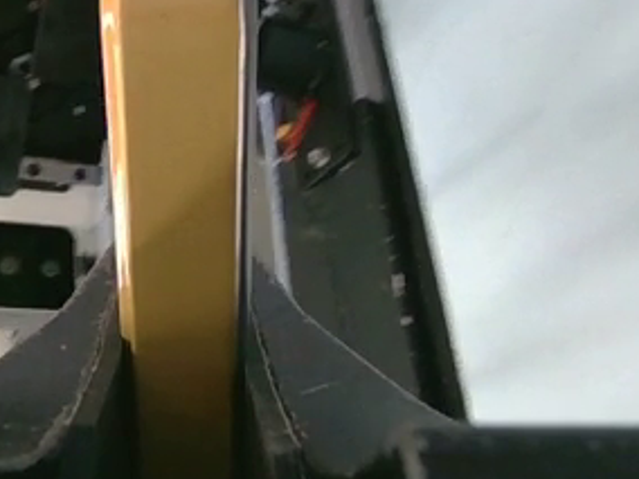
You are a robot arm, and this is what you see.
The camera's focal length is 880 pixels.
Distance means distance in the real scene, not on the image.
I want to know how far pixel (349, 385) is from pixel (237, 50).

0.034 metres

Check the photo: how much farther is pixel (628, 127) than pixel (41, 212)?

0.079 metres

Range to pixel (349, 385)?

0.087 metres

